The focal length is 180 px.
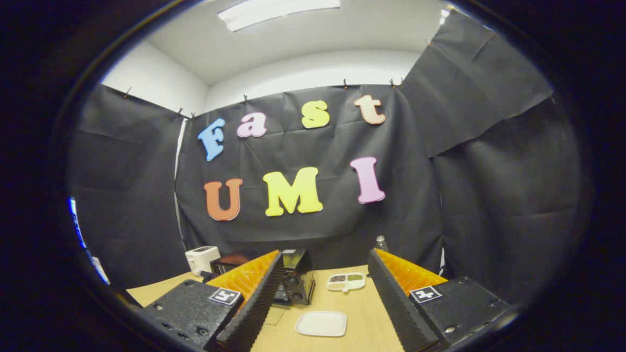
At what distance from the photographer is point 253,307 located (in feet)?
0.200

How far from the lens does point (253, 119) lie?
119.1cm

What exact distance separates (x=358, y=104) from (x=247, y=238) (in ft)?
4.363

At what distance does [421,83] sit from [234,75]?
2277 millimetres

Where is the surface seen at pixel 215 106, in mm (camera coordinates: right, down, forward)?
(-1137, -919, 1574)

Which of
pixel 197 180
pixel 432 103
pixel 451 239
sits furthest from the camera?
pixel 197 180

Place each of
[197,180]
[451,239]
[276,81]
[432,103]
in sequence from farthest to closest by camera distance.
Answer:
1. [276,81]
2. [197,180]
3. [432,103]
4. [451,239]

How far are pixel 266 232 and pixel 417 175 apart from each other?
104.9cm

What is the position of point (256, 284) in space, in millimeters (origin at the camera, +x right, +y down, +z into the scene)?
(-39, 80, 86)

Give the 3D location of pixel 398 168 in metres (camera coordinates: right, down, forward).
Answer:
(0.545, -0.063, 0.994)

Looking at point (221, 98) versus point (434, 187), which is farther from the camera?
point (221, 98)

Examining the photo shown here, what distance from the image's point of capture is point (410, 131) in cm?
103.5

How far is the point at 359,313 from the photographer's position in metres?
0.348

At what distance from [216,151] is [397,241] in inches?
56.92

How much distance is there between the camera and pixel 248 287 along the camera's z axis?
0.082 m

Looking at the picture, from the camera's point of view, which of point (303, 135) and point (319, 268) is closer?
point (319, 268)

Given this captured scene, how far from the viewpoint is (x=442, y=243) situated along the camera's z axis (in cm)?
79.5

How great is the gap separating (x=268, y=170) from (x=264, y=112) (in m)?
0.543

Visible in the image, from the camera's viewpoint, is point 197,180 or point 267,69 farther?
point 267,69

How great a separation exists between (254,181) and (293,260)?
705 millimetres

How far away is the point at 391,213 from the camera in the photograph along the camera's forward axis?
927 millimetres

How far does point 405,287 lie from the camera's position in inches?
2.87

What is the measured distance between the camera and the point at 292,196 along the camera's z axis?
1.036 metres
